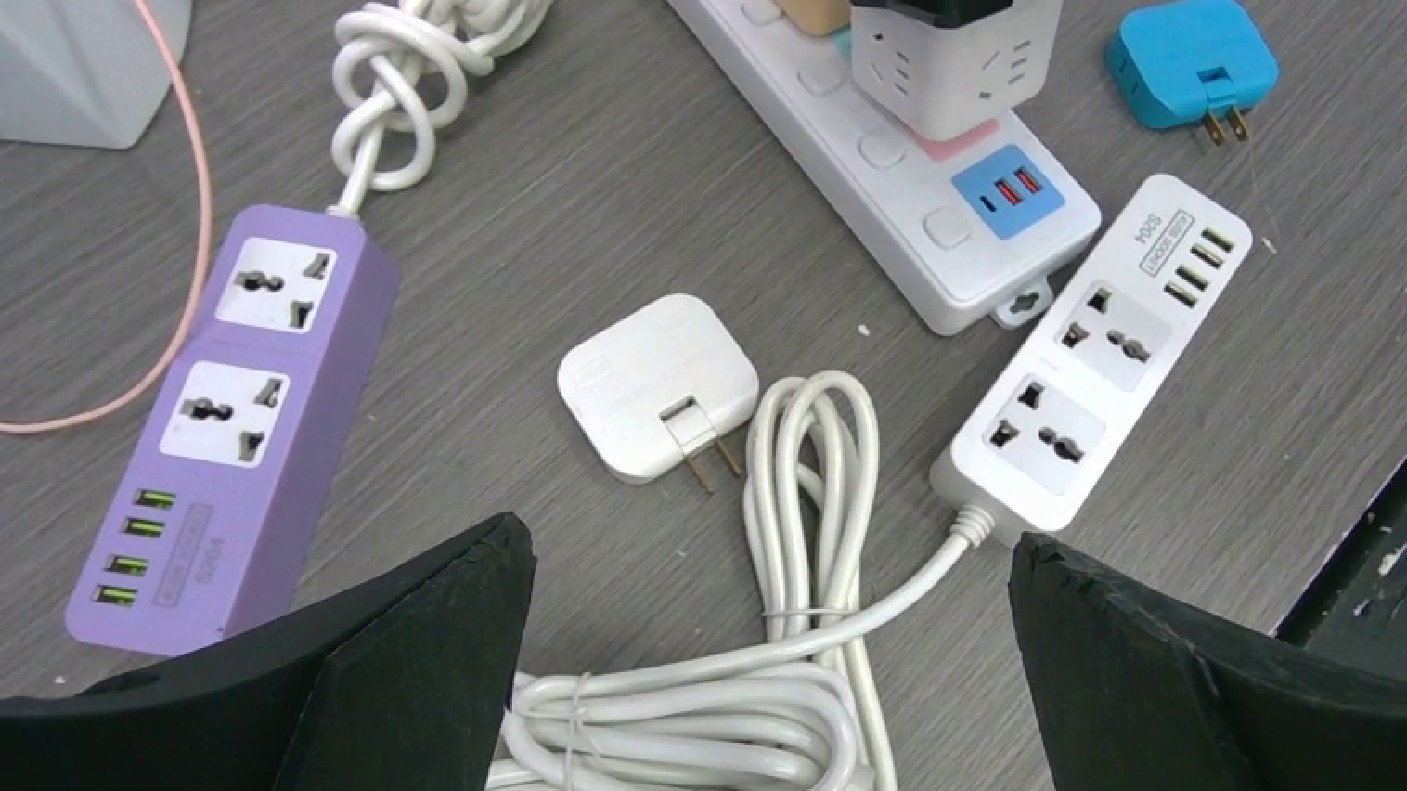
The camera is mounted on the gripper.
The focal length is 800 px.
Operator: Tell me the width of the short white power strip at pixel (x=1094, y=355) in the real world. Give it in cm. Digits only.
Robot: 4.9
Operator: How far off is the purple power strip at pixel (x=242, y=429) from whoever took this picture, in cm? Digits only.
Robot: 26.4
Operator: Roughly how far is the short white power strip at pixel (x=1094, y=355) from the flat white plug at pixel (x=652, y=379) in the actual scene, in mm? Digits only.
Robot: 162
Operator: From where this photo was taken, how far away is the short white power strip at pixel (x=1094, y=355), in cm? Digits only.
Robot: 29.2
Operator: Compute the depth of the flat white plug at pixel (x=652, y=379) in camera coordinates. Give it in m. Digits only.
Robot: 0.294
